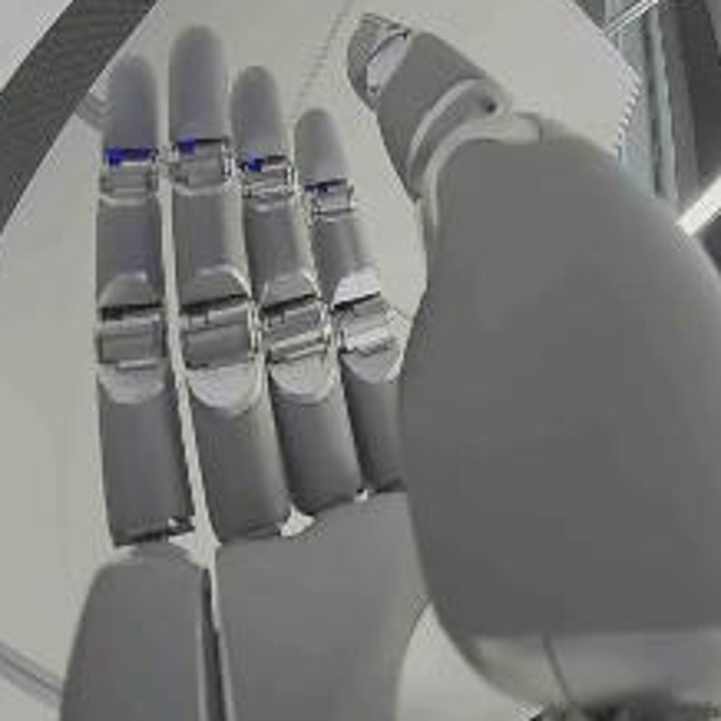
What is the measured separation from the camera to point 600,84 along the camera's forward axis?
1.228 m

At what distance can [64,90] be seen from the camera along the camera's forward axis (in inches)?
11.69

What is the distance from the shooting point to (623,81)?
1.208 metres

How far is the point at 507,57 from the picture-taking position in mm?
1211

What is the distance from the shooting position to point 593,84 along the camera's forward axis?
1.229m

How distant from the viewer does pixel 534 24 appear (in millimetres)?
1140

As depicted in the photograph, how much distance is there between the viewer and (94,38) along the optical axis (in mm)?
294

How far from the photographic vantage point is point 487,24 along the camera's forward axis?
116.0 cm
